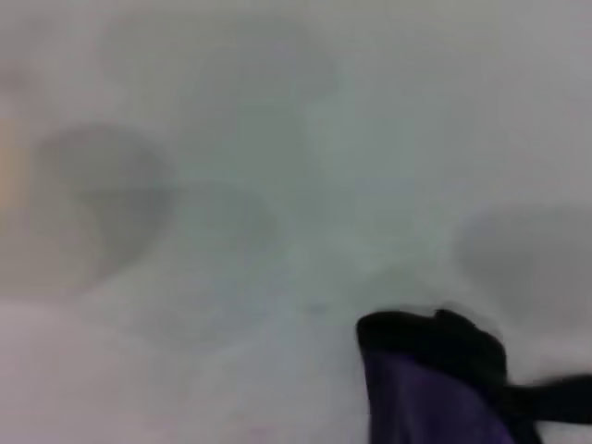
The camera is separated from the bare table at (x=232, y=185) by 25.1 cm.
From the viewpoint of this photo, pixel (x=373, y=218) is 25.0 cm away.
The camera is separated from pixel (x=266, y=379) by 23.2 cm.
